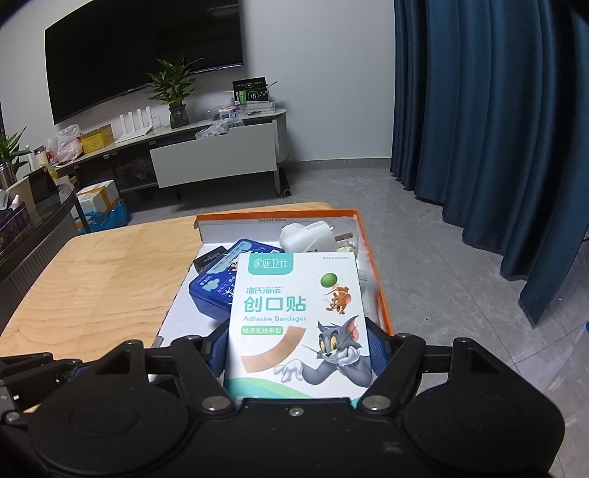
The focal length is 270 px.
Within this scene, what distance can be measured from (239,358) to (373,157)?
184.3 cm

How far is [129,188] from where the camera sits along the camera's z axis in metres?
1.316

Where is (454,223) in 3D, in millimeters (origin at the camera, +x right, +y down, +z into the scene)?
(750, -167, 1150)

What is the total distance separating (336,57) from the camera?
4.222 feet

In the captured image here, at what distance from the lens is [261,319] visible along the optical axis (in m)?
0.124

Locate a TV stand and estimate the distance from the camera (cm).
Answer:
(214,154), 117.6 cm

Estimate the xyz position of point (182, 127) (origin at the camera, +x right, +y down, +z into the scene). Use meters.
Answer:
(-0.610, -0.700, 1.247)

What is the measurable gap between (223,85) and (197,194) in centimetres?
69.6

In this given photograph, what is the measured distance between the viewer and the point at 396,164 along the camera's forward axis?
1.554 meters

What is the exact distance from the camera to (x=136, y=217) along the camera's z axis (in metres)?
1.401

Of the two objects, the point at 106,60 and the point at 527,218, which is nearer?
the point at 527,218

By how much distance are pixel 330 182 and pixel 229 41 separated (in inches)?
41.61

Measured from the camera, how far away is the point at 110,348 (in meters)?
0.247

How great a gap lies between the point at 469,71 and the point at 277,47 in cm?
105.9

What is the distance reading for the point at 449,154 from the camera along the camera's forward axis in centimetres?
113.6

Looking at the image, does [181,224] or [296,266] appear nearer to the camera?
[296,266]

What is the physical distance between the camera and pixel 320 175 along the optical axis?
167.3 cm
